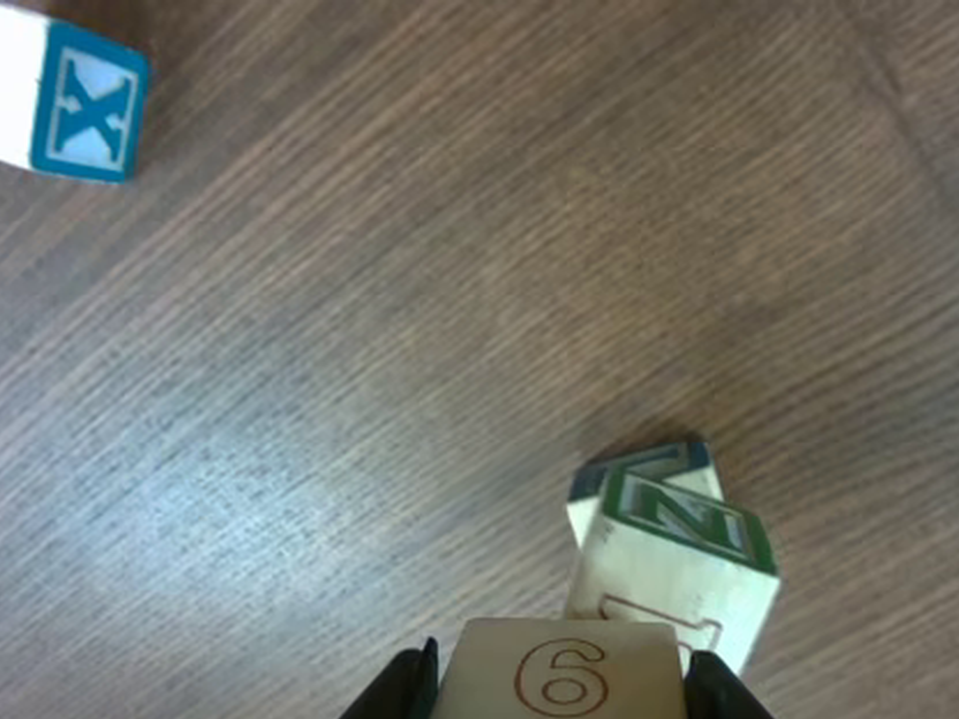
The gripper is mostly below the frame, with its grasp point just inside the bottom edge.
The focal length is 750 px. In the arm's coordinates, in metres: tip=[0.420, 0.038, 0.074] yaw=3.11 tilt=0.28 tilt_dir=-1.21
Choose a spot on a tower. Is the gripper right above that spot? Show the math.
Tower: at (674, 574)
Where the gripper would land: (558, 687)
Error right in the image ≈ 0.015 m
Error up in the image ≈ 0.005 m
Image right, in the arm's axes = (cos(yaw), sin(yaw)) = (cos(3.11), sin(3.11)) = (-1.000, 0.032)
Image up, in the arm's axes = (-sin(yaw), cos(yaw)) = (-0.032, -1.000)
Move = error right · image right + error up · image up = 0.015 · (-1.000, 0.032) + 0.005 · (-0.032, -1.000) = (-0.015, -0.005) m
New position = tip + move = (0.420, 0.038) + (-0.015, -0.005) = (0.405, 0.033) m
Length of the move = √((-0.015)² + (-0.005)²) = 0.016 m
Lined up (within 0.02 m)? 0.016 < 0.02, so yes
